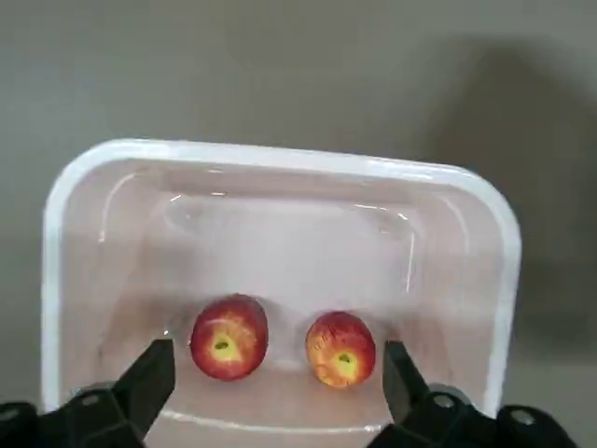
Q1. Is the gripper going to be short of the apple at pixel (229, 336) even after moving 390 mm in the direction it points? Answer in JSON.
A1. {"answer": false}

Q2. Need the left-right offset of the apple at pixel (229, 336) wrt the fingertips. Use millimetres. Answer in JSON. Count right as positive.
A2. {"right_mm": -58}

